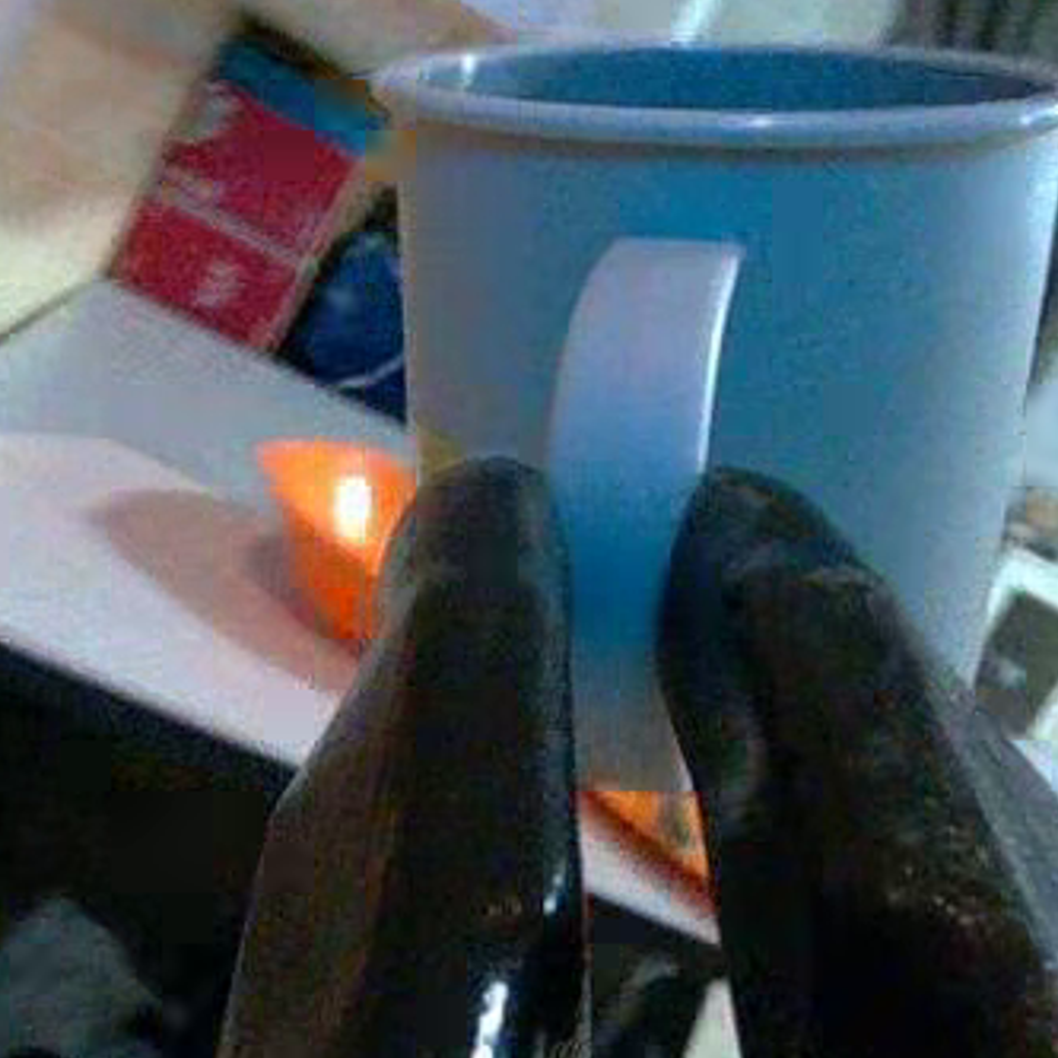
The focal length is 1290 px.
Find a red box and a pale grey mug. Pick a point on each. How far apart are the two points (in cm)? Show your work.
Red box: pixel (211, 274), depth ≈ 109.5 cm
Pale grey mug: pixel (691, 258), depth ≈ 10.7 cm
Offset in the image plane ≈ 29.7 cm
Depth offset = 109.5 - 10.7 = 98.8 cm
Total distance = sqrt(offset in the image plane^2 + depth offset^2) = sqrt(29.7^2 + 98.8^2) = 103.2 cm
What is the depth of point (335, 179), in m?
1.105
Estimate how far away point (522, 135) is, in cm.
11.5
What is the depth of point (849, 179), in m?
0.110
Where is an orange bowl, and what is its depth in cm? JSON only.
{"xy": [309, 484], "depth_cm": 62.5}
